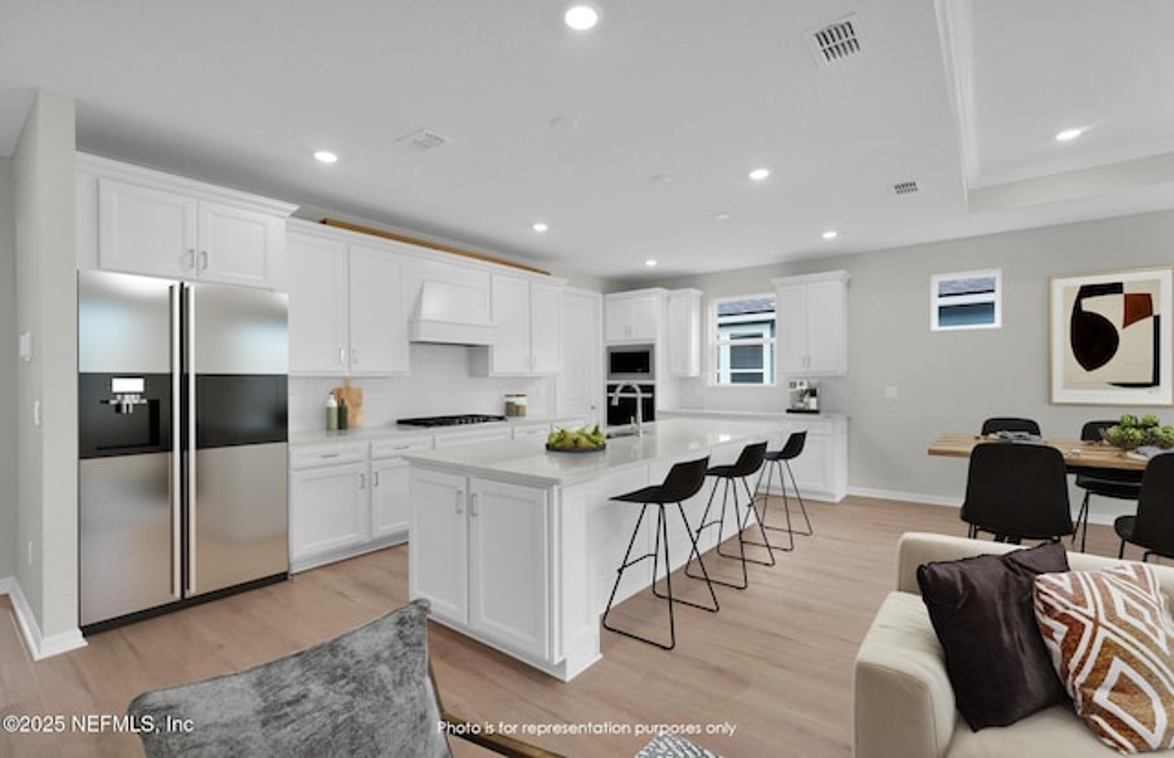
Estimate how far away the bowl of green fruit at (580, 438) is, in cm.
310.9
